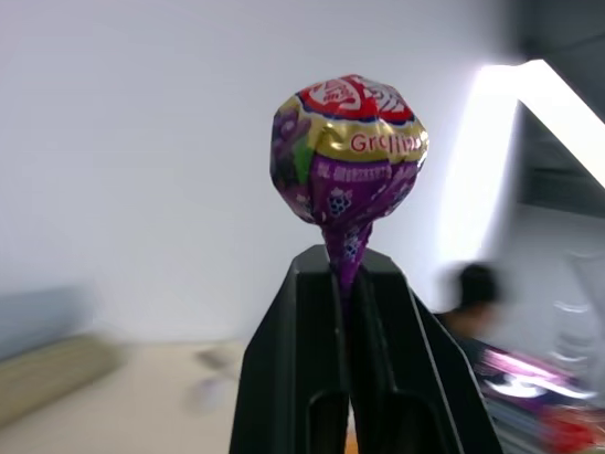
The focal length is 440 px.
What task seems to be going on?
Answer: Holding up a wrapped candy
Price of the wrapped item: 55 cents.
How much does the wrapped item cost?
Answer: 55 cents
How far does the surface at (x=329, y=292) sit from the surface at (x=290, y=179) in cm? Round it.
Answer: Around 2 cm.
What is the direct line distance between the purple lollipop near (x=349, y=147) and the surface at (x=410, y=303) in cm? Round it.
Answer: Around 3 cm.
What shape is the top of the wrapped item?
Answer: It is round, like a ball.
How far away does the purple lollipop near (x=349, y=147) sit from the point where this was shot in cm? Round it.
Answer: Around 7 cm.
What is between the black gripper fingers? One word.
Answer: Lollipop
